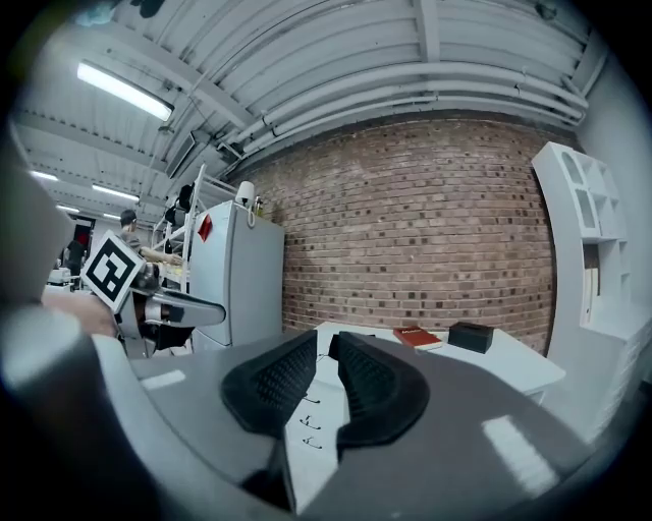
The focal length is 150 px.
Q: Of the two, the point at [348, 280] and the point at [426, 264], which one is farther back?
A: The point at [348, 280].
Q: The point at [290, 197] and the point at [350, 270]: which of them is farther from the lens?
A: The point at [290, 197].
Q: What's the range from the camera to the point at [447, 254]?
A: 828 millimetres.
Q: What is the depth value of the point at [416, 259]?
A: 910 millimetres.
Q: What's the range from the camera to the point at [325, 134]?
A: 1307 millimetres.
